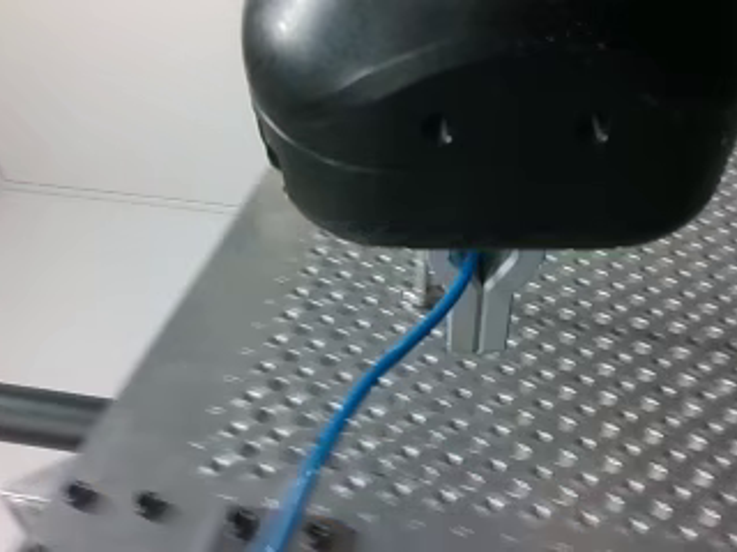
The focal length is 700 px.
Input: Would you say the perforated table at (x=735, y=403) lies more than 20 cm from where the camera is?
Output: Yep
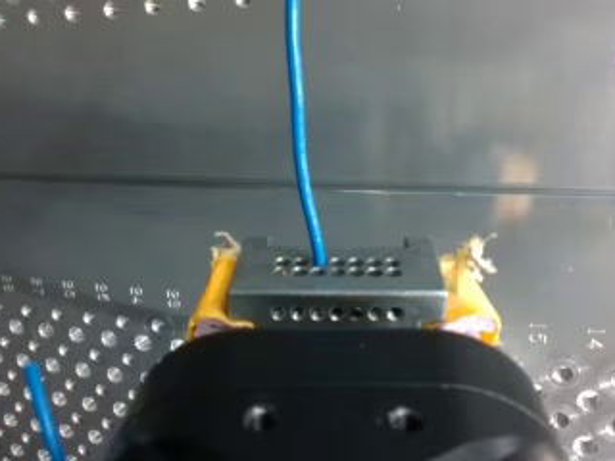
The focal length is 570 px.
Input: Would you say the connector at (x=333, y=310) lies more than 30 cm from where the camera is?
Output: Nope
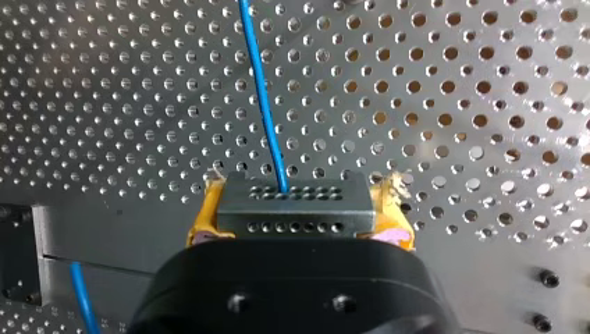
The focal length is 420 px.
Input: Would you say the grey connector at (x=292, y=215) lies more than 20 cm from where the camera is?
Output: Nope
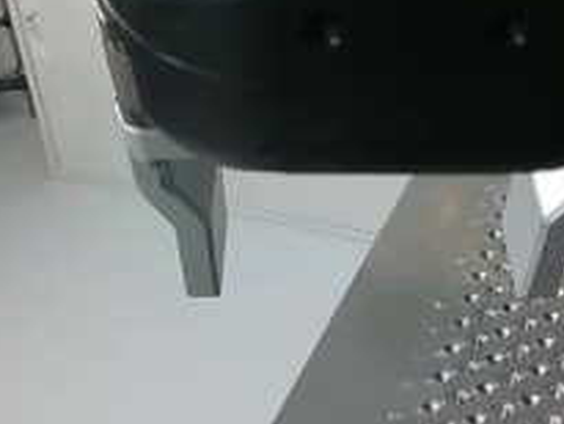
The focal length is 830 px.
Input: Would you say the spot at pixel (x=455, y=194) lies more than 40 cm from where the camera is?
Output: Yep
